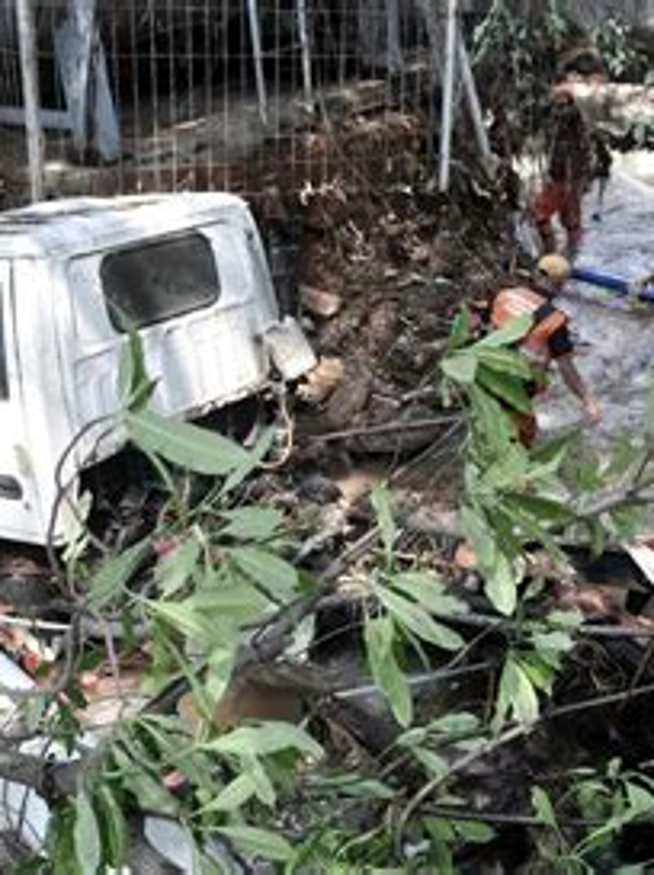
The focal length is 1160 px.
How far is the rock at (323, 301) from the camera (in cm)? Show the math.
Endpoints: (298, 293), (341, 306)
Real size ≈ 33.2 cm
Apparent size = sqrt((341 - 298)^2 + (306 - 293)^2) = 45 px
Depth = focal length * real size / apparent size = 1160 * 33.2 / 45 = 855.8 cm
